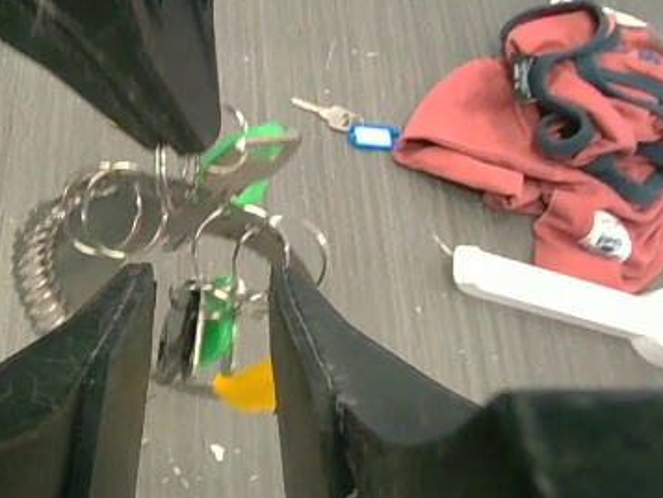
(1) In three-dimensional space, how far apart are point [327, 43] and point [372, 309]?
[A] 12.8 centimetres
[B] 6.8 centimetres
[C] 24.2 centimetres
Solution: C
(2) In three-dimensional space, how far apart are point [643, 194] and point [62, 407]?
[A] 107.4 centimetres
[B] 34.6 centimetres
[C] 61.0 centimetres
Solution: C
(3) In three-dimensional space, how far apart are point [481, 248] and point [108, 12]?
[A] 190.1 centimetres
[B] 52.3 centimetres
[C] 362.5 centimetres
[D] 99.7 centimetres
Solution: B
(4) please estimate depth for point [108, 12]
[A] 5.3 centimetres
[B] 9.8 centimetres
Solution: B
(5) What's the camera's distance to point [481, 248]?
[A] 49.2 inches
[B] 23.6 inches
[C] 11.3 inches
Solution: B
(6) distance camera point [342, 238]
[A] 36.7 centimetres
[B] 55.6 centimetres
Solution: B
